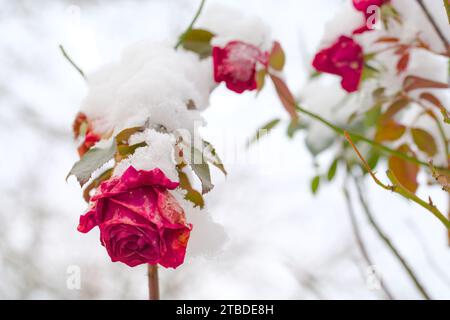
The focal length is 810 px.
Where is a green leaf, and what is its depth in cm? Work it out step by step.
Pixel: (91, 163)
Edges: (66, 179), (115, 144)
Size in the image = √((115 - 66)² + (179 - 144)²) = 60 px
Real size ≈ 4.0 cm
Distance from the camera = focal length · real size / size in the image = 810 · 4.0 / 60 = 54.0 cm
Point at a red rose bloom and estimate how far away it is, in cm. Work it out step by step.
Pixel: (139, 219)
Edges: (98, 188), (184, 255)
Size in the image = √((184 - 98)² + (255 - 188)²) = 109 px
Real size ≈ 6.9 cm
Distance from the camera = focal length · real size / size in the image = 810 · 6.9 / 109 = 51.3 cm
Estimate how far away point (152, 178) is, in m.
0.517
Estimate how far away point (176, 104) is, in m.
0.590
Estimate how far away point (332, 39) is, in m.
0.719
